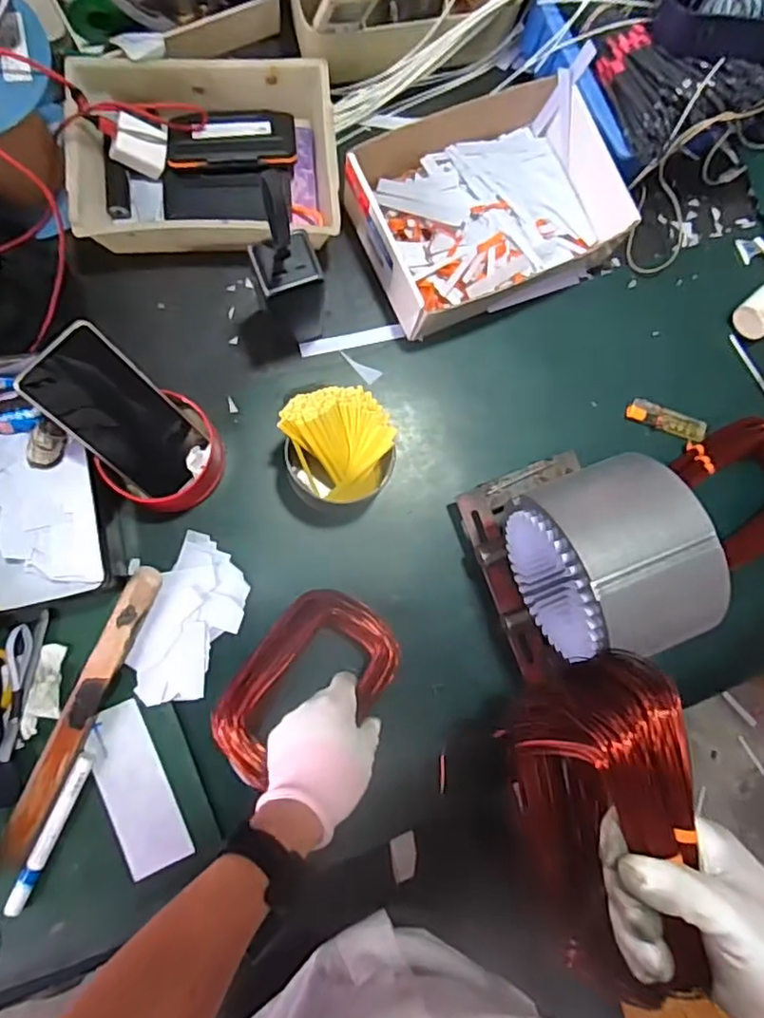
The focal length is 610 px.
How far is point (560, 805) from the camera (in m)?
0.355
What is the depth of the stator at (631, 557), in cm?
48.5
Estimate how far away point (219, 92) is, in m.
0.566
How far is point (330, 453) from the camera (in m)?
0.523
